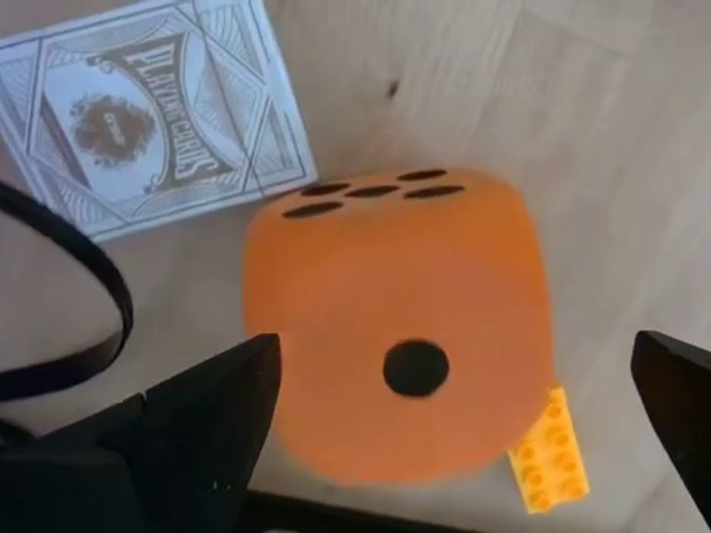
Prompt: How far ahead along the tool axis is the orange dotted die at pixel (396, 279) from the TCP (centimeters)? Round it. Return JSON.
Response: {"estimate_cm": 1}

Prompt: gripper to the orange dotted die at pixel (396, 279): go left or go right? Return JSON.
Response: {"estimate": "left"}

